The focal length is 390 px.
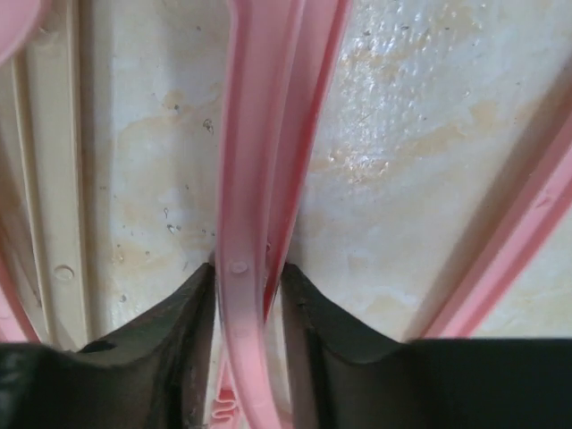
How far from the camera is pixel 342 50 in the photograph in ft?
0.353

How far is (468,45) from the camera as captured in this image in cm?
10.9

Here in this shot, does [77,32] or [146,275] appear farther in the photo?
[146,275]

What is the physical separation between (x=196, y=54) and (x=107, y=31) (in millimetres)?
24

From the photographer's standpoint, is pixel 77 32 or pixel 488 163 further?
pixel 488 163

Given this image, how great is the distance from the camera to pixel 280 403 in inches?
7.67

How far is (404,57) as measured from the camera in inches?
4.33

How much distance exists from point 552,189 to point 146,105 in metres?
0.133

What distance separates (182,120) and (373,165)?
62mm

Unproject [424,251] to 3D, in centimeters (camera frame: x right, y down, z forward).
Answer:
(5.2, 1.4, 14.8)

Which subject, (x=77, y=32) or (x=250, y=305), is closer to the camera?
(x=77, y=32)

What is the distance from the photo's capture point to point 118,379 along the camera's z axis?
0.044m

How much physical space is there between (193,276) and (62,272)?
5.7 cm

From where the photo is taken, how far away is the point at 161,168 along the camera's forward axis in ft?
0.405

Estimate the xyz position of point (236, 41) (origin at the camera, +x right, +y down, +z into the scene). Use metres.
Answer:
(-0.013, -0.045, 0.100)

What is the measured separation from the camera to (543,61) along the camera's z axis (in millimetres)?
113

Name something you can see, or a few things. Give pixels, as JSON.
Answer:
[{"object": "pink hanger bar", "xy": [248, 162]}, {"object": "beige hanger", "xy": [54, 179]}]

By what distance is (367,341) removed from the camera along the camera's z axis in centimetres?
7.7
